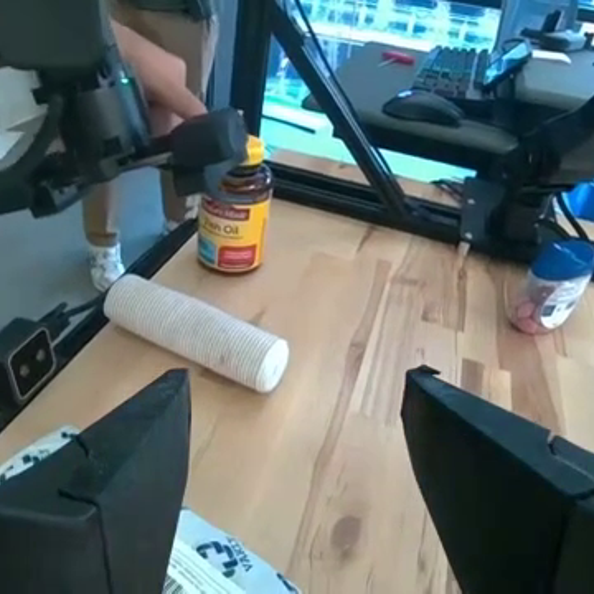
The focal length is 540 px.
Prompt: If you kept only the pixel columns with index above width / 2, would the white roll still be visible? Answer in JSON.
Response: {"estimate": "no"}

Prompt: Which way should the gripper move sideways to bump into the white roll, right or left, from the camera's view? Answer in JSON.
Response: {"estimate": "left"}

